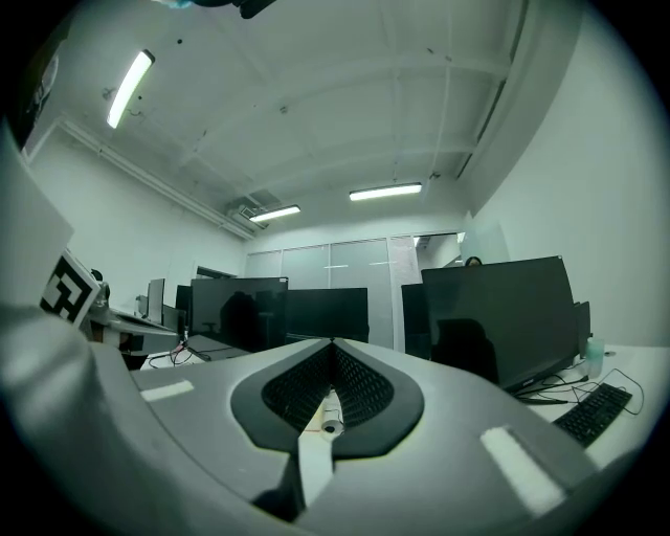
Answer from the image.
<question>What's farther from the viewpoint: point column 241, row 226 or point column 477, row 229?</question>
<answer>Point column 241, row 226</answer>
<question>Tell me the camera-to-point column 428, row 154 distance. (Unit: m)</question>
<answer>Approx. 2.23 m</answer>
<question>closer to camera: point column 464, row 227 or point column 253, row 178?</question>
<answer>Point column 464, row 227</answer>
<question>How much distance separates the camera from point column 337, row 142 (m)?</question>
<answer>Approx. 2.19 m</answer>
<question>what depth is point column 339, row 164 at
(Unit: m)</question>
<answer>Approx. 2.40 m</answer>
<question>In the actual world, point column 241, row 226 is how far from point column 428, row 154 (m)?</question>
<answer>Approx. 4.25 m</answer>
